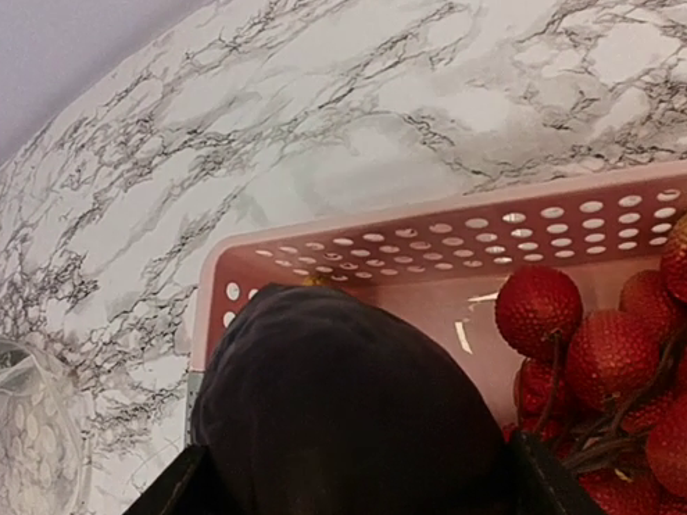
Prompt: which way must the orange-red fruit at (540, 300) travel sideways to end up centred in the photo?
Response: left

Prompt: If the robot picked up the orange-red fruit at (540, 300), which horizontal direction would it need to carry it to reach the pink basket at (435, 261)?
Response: left

